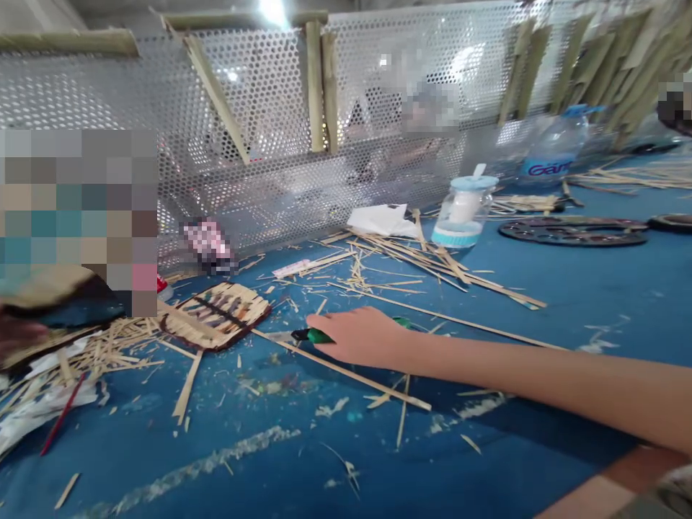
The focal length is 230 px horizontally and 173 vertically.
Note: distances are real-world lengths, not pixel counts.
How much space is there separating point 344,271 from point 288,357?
0.777ft

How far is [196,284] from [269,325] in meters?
0.243

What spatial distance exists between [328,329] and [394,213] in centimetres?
42.3

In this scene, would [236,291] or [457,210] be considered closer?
[236,291]

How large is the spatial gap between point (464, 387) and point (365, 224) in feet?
1.447

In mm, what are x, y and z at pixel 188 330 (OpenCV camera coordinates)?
(-252, 152, 319)

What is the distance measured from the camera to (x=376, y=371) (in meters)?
0.276

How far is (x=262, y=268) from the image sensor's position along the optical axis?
498 mm

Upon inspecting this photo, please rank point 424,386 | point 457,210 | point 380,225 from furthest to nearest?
point 380,225
point 457,210
point 424,386

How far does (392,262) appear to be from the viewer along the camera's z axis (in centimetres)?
49.0

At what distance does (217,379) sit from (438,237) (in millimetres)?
535

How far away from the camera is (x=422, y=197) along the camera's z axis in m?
0.765

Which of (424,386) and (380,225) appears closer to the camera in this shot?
(424,386)

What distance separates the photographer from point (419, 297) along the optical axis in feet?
1.293

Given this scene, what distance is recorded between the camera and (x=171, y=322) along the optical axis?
0.337 m

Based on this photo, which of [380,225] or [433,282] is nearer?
[433,282]

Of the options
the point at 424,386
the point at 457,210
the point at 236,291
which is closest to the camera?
the point at 424,386

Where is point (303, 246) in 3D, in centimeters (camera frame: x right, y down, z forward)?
(-11.1, -4.4, 57.9)

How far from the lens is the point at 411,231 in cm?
58.3

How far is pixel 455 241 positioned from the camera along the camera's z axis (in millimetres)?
551

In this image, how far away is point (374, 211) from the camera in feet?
1.938

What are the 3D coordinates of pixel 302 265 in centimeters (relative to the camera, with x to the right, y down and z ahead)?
(-9.5, 1.7, 48.4)

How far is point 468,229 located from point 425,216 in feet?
0.663
